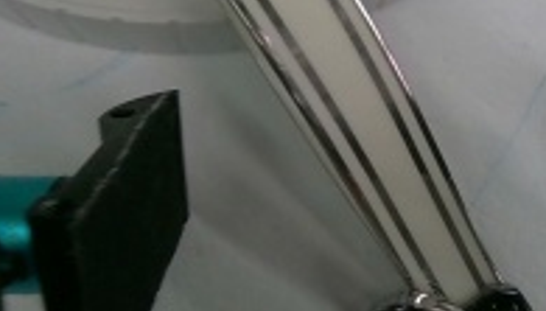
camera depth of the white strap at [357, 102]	9.1 centimeters
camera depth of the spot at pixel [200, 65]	12.1 centimeters
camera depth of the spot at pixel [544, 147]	11.8 centimeters
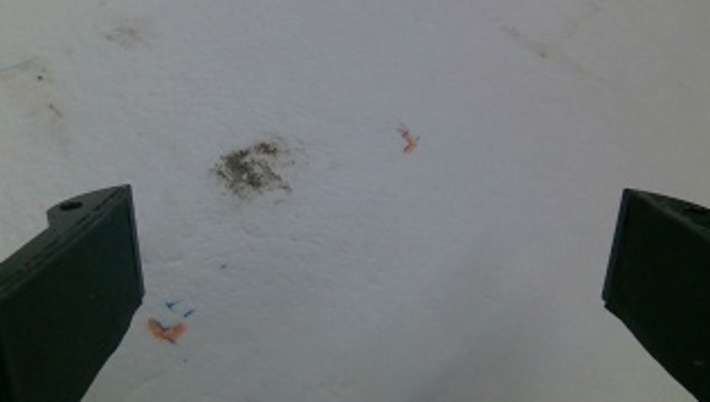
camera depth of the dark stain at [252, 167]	15.2 centimeters
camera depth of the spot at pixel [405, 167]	16.7 centimeters
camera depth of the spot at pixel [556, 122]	19.8 centimeters
